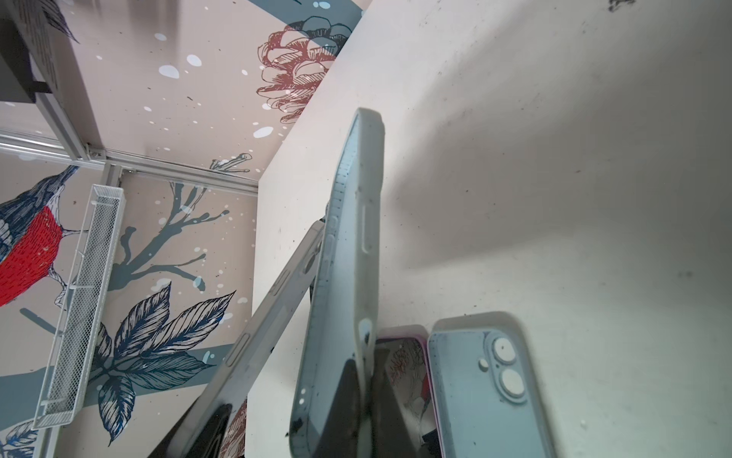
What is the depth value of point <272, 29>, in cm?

Roughly 41.3 centimeters from the viewpoint.

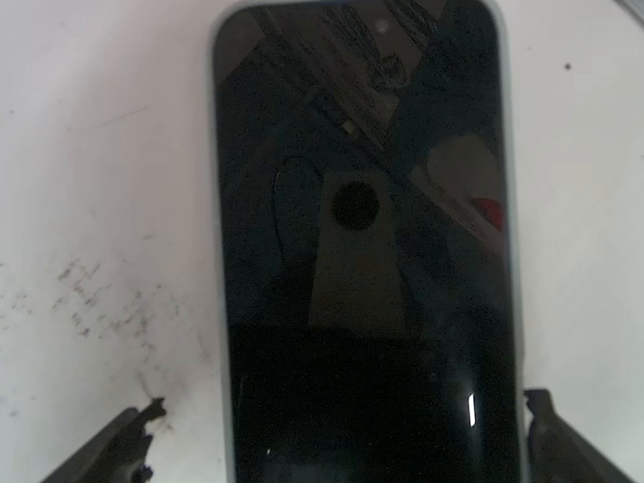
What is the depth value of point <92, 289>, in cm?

Roughly 10.9 centimeters from the viewpoint.

